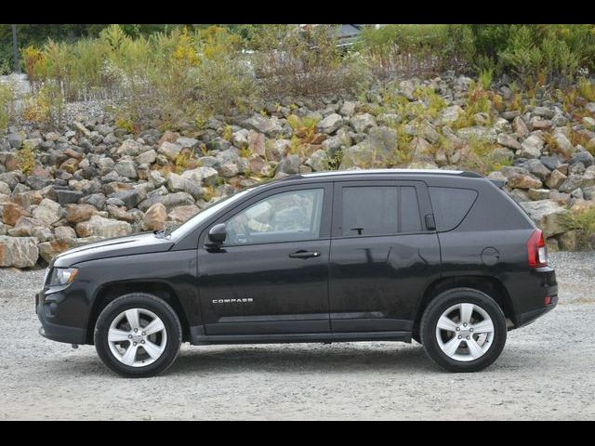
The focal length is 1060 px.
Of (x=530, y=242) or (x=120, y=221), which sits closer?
(x=530, y=242)

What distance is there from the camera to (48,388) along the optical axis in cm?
842

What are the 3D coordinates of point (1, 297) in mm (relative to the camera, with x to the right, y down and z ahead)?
(-3769, 953, 13484)

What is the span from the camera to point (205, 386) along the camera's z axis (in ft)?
27.3

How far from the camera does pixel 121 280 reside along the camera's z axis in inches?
342

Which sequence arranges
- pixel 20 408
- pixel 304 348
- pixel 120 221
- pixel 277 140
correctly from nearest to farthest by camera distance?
pixel 20 408 < pixel 304 348 < pixel 120 221 < pixel 277 140

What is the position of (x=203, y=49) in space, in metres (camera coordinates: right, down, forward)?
(-1.83, -3.36, 20.55)

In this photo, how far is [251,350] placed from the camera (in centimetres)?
1005

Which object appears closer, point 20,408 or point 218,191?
point 20,408

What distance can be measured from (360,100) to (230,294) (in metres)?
11.8

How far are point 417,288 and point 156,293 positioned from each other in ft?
7.12

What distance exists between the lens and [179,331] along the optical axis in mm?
8664

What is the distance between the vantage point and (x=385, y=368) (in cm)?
911

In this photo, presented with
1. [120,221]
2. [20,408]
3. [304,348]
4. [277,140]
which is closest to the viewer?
[20,408]

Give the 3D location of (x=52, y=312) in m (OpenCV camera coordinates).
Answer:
(-2.03, 0.74, 8.79)

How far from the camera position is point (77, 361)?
31.6 ft

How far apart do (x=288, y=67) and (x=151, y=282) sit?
12.5 metres

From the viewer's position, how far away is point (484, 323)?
28.4 ft

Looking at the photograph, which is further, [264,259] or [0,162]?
[0,162]

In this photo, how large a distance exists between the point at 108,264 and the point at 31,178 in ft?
29.6

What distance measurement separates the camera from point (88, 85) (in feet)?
68.1

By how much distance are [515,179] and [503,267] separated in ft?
28.1

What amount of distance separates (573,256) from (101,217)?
6.88 metres
